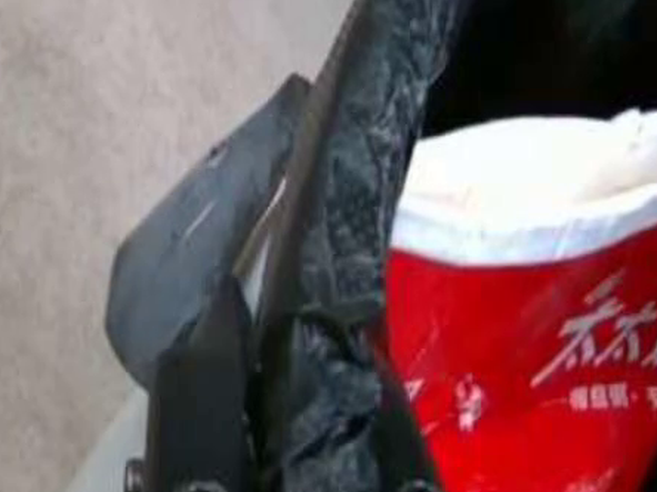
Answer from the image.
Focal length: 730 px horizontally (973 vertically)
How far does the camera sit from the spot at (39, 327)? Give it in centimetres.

The depth is 61 cm.

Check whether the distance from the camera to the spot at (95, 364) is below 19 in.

no

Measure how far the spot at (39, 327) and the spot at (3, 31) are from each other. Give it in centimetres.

Somewhere around 27 cm.

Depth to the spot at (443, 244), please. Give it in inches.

The camera is 5 in from the spot at (443, 244).

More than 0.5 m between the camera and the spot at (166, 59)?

yes

